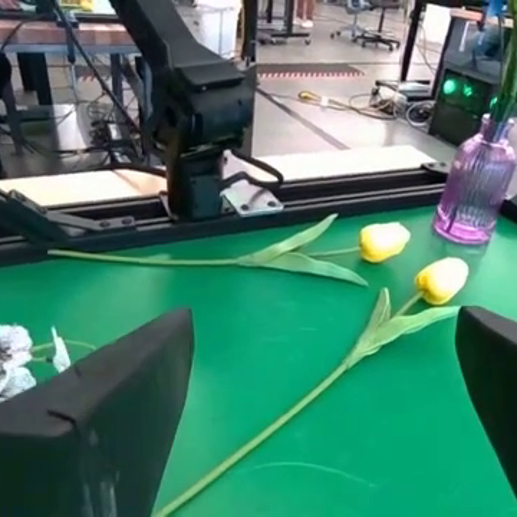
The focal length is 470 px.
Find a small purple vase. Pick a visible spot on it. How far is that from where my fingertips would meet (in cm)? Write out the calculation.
Where the fingertips would meet: at (319, 334), depth ≈ 10.9 cm
Small purple vase: at (483, 170), depth ≈ 47.1 cm
Forward = object depth - fingertip depth = 47.1 - 10.9 = 36.2 cm
Right of the fingertips ≈ 20.2 cm
Down from the fingertips ≈ -10.5 cm
Distance = √(forward² + right² + down²) = √(36.2² + 20.2² + (-10.5)²) = 42.8 cm
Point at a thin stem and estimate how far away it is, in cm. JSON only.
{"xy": [323, 387], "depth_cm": 32.0}
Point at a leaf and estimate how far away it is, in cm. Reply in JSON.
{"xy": [295, 263], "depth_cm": 44.2}
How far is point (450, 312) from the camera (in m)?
0.385
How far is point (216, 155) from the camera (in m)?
0.452
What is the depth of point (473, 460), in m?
0.282
